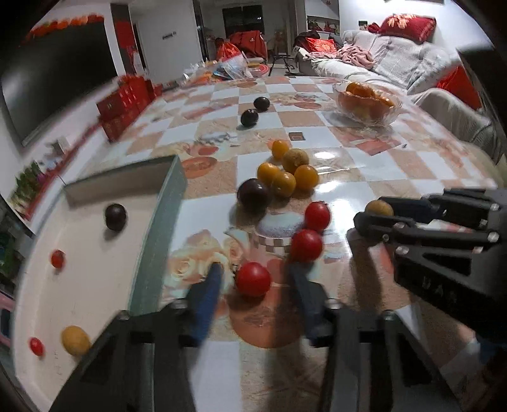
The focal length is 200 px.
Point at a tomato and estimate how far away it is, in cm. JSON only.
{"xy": [252, 279], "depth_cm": 10.9}
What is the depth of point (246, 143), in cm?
23.6
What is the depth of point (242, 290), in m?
0.110
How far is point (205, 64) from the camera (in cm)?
97.3
